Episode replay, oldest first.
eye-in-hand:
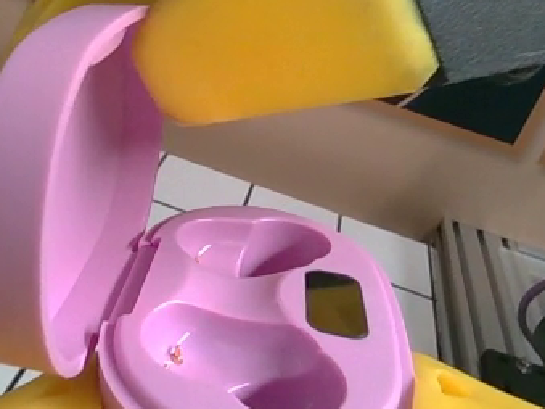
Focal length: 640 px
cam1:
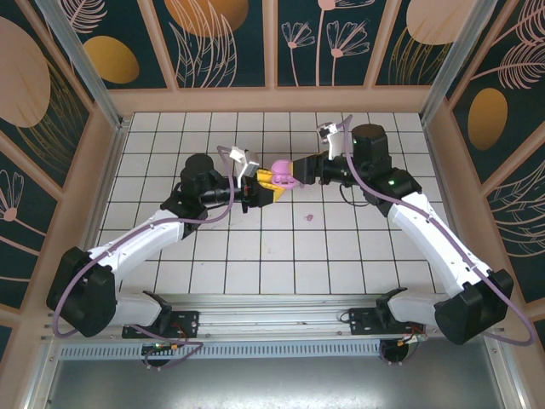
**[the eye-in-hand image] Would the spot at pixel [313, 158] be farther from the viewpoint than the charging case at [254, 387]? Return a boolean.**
true

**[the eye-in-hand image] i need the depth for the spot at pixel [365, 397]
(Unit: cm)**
7.4 cm or so.

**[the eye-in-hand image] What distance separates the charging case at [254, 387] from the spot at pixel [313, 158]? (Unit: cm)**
~66.8 cm

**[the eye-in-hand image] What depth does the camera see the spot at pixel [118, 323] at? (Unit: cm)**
Around 8.0 cm.

